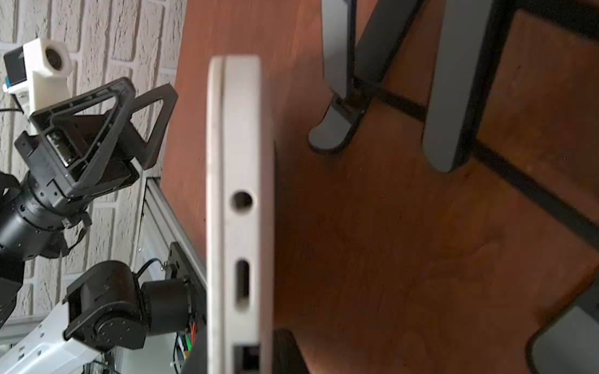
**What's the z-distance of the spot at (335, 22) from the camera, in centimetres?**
22.3 centimetres

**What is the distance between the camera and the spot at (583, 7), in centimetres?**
17.2 centimetres

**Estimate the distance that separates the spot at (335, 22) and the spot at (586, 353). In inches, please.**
7.4 inches

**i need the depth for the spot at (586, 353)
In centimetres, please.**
17.2 centimetres

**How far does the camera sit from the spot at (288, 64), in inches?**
13.5 inches

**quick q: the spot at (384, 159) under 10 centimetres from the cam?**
no

